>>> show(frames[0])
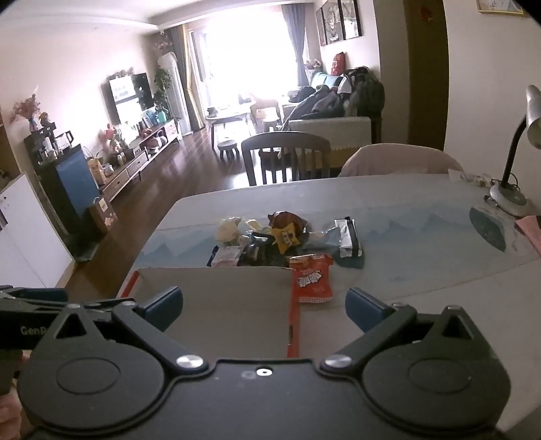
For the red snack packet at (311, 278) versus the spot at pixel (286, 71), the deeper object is the spot at pixel (286, 71).
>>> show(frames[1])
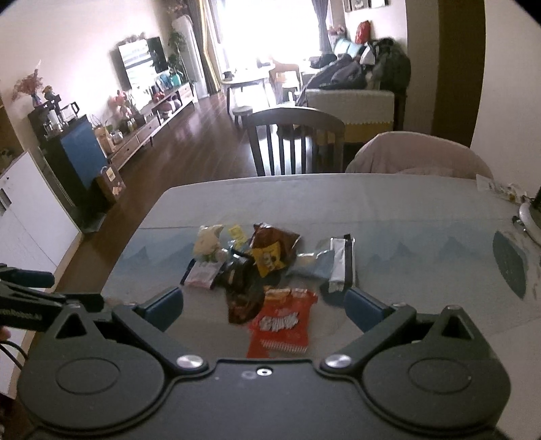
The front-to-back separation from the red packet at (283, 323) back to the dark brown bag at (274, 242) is 0.10m.
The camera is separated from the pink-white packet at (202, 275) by 0.45m.
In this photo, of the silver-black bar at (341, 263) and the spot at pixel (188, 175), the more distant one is the spot at pixel (188, 175).
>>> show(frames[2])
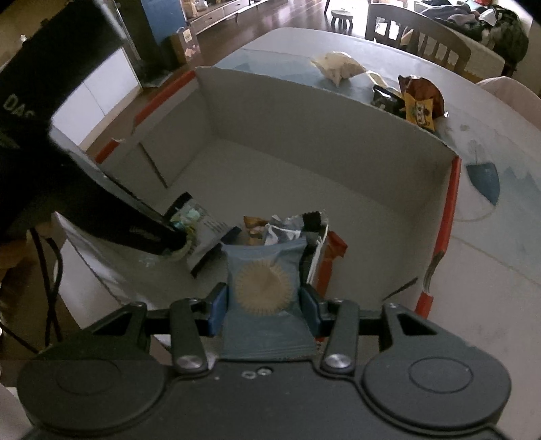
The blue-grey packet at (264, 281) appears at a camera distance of 0.12m.
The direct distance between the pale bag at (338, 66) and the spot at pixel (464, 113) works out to 0.25m.
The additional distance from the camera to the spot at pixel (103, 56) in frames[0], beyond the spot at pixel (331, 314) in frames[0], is 1.71m.
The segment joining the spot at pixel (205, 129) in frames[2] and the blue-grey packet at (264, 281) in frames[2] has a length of 0.25m.
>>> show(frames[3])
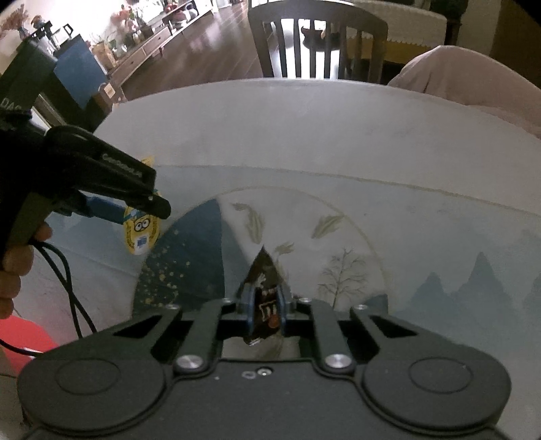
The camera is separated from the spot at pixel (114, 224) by 0.28m.
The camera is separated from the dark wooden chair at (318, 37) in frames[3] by 1.42m.
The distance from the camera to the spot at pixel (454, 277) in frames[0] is 0.38m.
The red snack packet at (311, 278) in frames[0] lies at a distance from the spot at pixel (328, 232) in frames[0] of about 0.13m.
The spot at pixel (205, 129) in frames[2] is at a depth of 0.30m.
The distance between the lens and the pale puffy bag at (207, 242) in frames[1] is 0.48m.
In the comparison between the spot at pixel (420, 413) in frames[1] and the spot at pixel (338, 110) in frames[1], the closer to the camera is the spot at pixel (420, 413) in frames[1].
